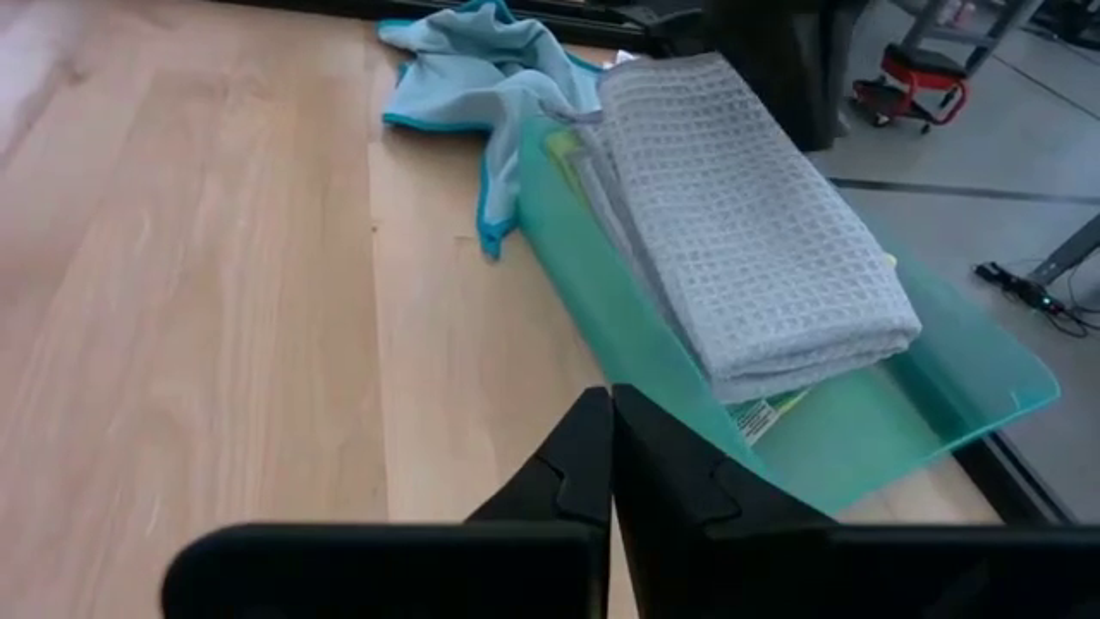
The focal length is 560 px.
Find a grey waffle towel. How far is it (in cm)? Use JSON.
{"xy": [750, 248], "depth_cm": 25.1}
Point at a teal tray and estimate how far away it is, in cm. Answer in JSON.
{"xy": [884, 418], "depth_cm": 30.8}
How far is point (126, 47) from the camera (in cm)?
39.7
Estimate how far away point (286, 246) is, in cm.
30.2
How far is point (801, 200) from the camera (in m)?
0.26
